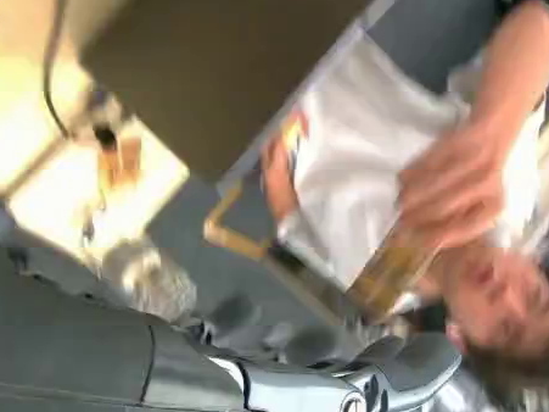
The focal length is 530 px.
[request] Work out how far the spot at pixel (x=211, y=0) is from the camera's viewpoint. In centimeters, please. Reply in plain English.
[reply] Its depth is about 40.3 centimetres.
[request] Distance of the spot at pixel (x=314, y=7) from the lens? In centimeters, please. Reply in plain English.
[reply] I'd say 33.5 centimetres.
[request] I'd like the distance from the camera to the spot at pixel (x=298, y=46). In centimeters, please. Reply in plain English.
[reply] Roughly 32.6 centimetres.
